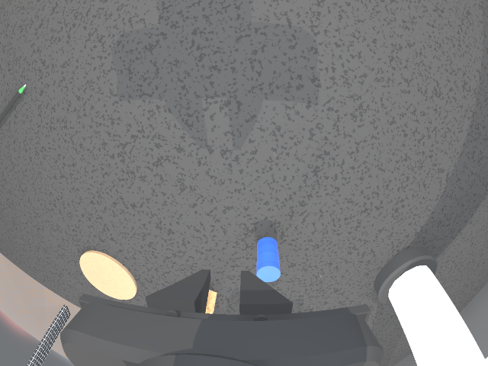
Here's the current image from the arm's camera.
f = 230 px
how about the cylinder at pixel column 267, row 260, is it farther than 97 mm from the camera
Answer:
Yes.
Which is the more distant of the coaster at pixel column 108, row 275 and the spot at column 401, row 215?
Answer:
The coaster at pixel column 108, row 275.
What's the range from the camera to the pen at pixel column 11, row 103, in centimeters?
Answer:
16.3 cm.
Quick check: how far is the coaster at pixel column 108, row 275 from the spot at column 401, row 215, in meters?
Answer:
0.359 m.
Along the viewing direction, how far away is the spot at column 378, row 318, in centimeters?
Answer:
28.2 cm.
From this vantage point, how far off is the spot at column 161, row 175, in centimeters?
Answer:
19.8 cm.
